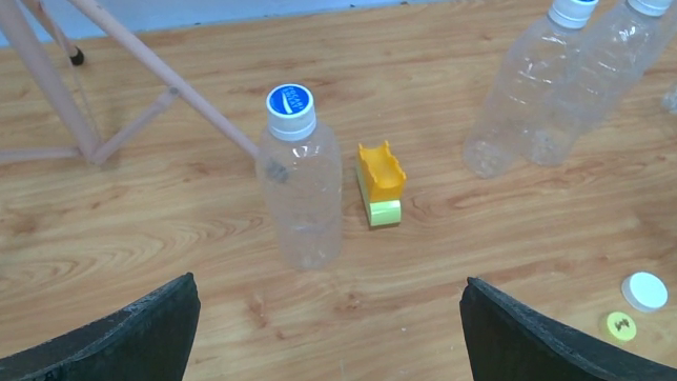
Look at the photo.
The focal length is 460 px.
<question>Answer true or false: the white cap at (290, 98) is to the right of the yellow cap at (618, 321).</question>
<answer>False</answer>
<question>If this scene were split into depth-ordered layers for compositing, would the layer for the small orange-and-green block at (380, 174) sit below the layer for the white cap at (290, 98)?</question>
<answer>Yes</answer>
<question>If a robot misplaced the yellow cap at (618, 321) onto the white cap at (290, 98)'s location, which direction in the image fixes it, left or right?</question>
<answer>Right</answer>
